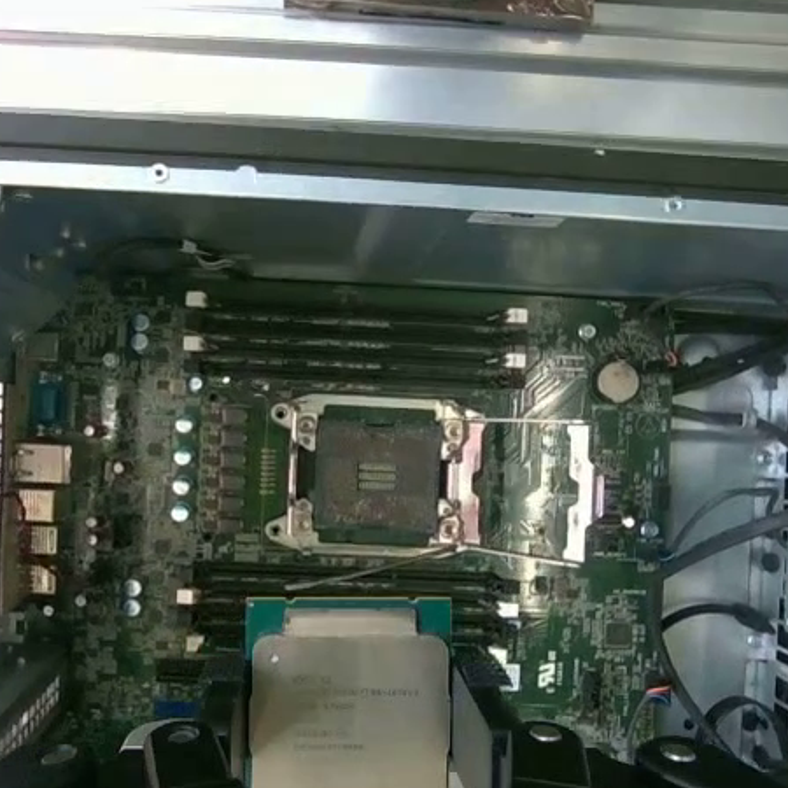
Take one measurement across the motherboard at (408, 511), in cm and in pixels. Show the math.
True size ~ 30.2 cm
Opposite edges: (23, 513), (666, 511)
Apparent size = sqrt((666 - 23)**2 + (513 - 511)**2) = 643 px
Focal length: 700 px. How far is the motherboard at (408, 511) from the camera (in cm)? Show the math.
Distance = focal length * true size / apparent size = 700 * 30.2 / 643 = 32.9 cm
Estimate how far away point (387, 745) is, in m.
0.145
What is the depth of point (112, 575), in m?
0.330
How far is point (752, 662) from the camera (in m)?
0.353
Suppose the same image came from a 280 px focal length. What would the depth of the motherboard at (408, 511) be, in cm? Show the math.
Distance = focal length * true size / apparent size = 280 * 30.2 / 643 = 13.2 cm
